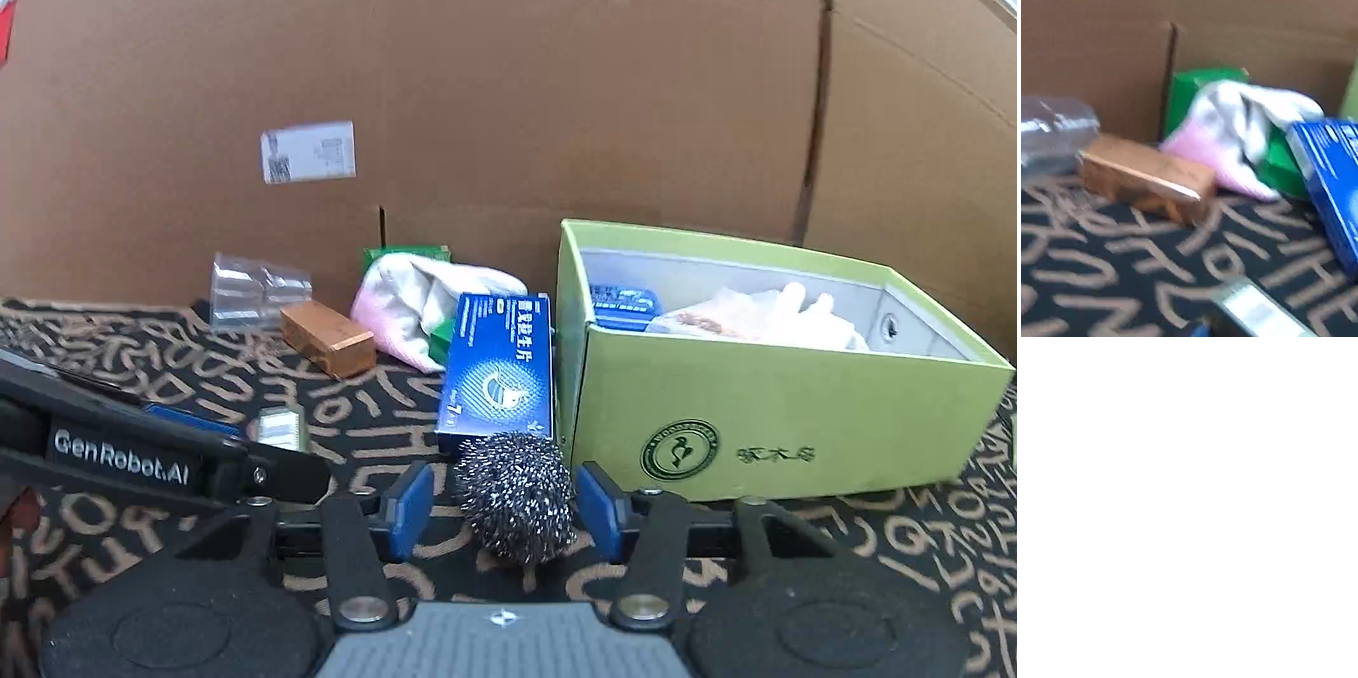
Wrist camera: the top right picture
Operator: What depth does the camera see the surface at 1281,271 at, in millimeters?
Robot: About 221 millimeters.
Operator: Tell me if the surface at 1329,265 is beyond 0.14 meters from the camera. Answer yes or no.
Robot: yes
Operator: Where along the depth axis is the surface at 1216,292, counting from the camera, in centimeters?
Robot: The surface at 1216,292 sits about 20.5 centimeters away.
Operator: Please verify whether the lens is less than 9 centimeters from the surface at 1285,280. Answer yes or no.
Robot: no
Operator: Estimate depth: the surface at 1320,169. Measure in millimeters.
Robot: About 245 millimeters.
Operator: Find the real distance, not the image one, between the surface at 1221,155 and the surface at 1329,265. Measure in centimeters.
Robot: 9.4 centimeters or so.
